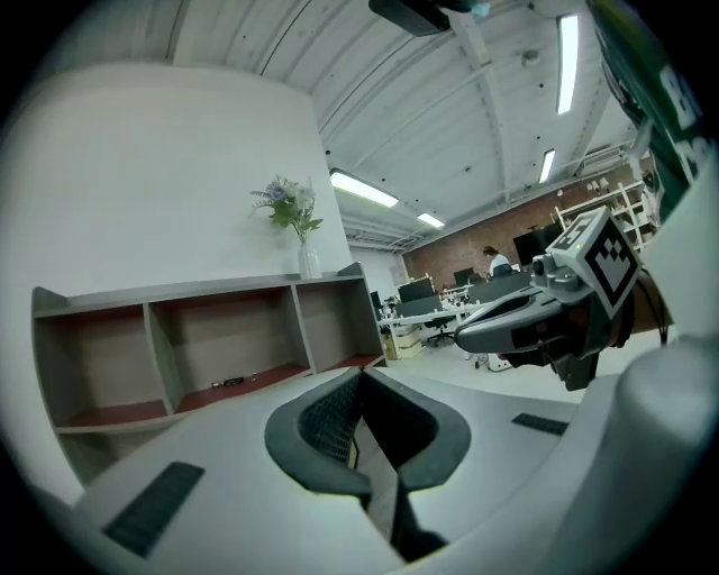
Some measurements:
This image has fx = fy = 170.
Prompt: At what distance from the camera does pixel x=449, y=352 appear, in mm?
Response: 2838

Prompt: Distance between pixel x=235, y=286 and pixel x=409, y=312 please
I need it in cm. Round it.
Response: 306

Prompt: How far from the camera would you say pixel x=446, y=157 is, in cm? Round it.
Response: 232

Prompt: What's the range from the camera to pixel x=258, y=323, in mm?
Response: 468

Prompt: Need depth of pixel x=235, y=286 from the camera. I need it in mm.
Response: 337

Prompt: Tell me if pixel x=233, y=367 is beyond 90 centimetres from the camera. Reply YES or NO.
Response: NO.

